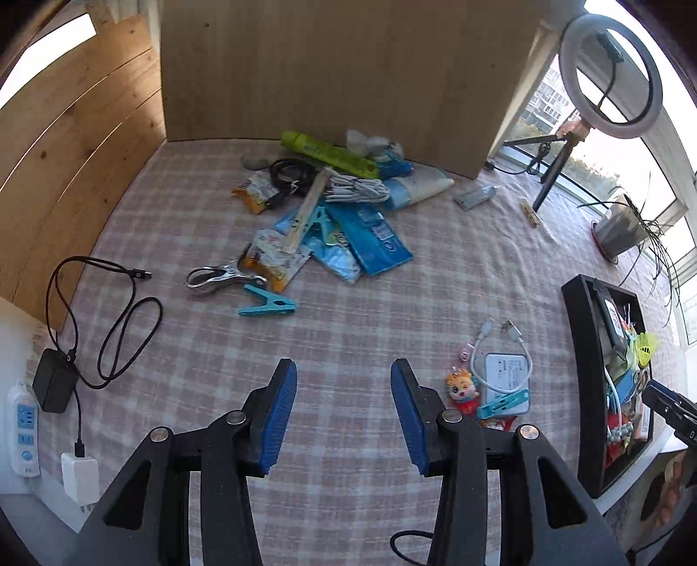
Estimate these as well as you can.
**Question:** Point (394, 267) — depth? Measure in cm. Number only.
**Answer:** 29.0

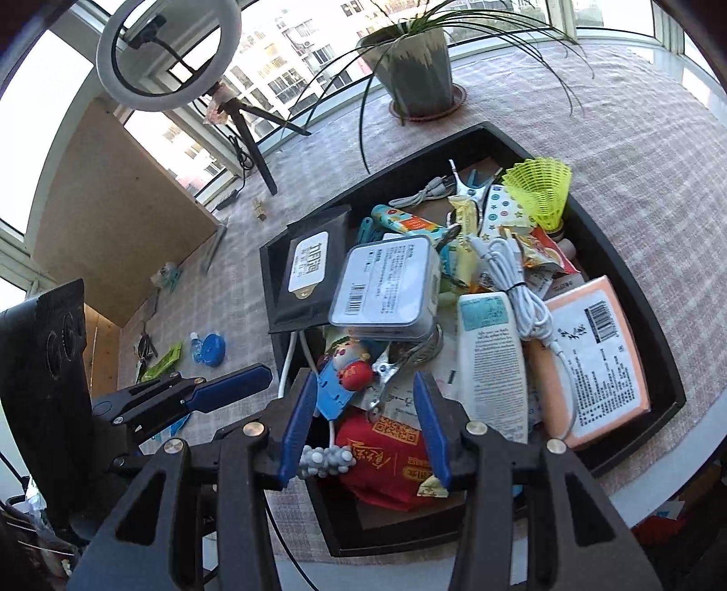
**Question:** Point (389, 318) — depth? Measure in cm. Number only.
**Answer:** 16.7

